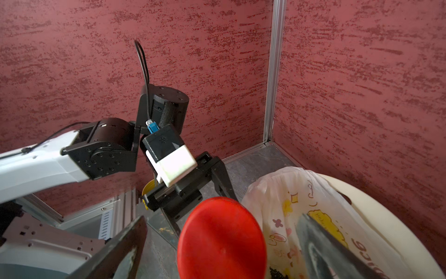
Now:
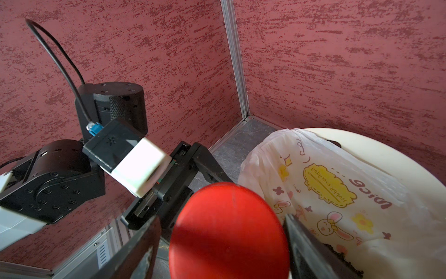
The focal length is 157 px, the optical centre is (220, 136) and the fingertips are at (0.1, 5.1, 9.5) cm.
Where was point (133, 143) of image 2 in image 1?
[176, 146]
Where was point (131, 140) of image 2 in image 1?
[175, 144]
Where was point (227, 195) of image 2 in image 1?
[232, 211]
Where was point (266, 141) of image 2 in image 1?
[278, 172]
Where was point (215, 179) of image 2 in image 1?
[223, 192]
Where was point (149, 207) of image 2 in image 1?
[166, 195]
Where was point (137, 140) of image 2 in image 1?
[179, 145]
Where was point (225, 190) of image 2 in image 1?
[230, 206]
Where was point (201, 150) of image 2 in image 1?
[219, 164]
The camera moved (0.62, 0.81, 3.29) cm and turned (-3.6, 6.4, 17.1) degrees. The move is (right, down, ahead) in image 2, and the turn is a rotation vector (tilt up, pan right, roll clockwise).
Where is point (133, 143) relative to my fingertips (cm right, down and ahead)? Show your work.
In image 1: (176, 146)
Lens distortion: small
Without the rotation = (176, 146) rotated by (3.6, -6.4, -17.1) degrees = (161, 152)
Parallax in x = 161 - 133 = 28 px
Pixels from centre = 161 - 220 = -59 px
Depth = (focal length * move right - pixels from centre * move ahead) / parallax = (157 * 0.62 - (-59) * 3.29) / 28 = (97.34 - (-194.11)) / 28 = 291.45 / 28 = 10.4 cm
Right of the camera = (x - centre x) * depth / focal length = (133 - 220) * 10.4 / 157 = -5.8 cm
Down from the camera = (y - centre y) * depth / focal length = (143 - 136) * 10.4 / 157 = 0.5 cm
Offset = (right, down, depth) - fingertips = (-5.8, 0.5, 10.4) - (0.1, 5.1, 9.5) = (-5.9, -4.6, 0.9) cm
Between the fingers? no
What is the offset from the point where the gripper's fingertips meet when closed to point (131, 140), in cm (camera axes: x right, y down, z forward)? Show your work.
In image 1: (175, 144)
Lens distortion: small
Without the rotation = (175, 144) rotated by (3.6, -6.4, -17.1) degrees = (159, 150)
Parallax in x = 159 - 131 = 28 px
Pixels from centre = 159 - 220 = -61 px
Depth = (focal length * move right - pixels from centre * move ahead) / parallax = (157 * 0.62 - (-61) * 3.29) / 28 = (97.34 - (-200.69)) / 28 = 298.03 / 28 = 10.6 cm
Right of the camera = (x - centre x) * depth / focal length = (131 - 220) * 10.6 / 157 = -6.0 cm
Down from the camera = (y - centre y) * depth / focal length = (140 - 136) * 10.6 / 157 = 0.3 cm
Offset = (right, down, depth) - fingertips = (-6.0, 0.3, 10.6) - (0.1, 5.1, 9.5) = (-6.1, -4.8, 1.1) cm
Between the fingers? no
